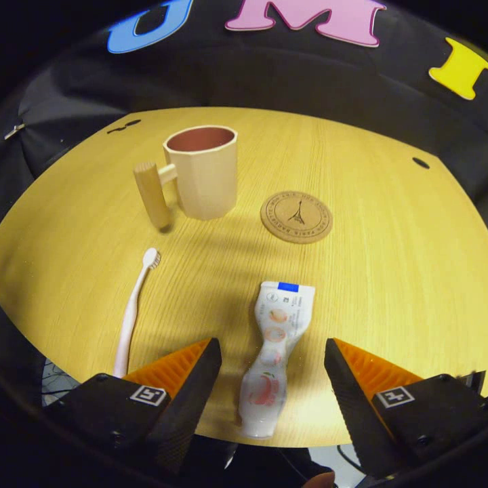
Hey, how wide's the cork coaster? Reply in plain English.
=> The cork coaster measures 9.3 centimetres across.
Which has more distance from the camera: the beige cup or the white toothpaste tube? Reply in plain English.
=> Measured from the camera, the farther of the white toothpaste tube and the beige cup is the beige cup.
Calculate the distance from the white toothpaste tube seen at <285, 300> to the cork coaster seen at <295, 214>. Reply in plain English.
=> Measured in 3D, the distance from the white toothpaste tube seen at <285, 300> to the cork coaster seen at <295, 214> is 14.0 centimetres.
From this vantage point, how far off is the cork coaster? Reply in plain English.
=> The image puts the cork coaster at a depth of 27.4 centimetres.
